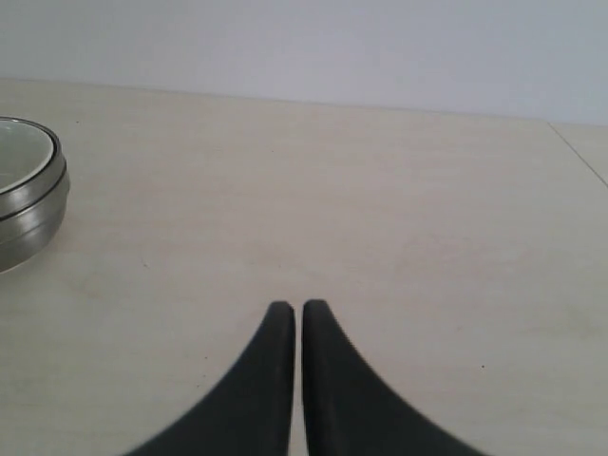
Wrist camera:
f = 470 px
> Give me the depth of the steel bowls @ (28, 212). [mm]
329 millimeters
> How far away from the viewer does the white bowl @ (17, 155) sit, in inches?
14.8 inches
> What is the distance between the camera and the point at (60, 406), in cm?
26.8 centimeters
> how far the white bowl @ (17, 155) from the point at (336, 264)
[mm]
270 millimeters
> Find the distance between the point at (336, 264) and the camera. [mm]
392 millimeters
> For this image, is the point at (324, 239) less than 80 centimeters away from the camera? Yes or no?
Yes
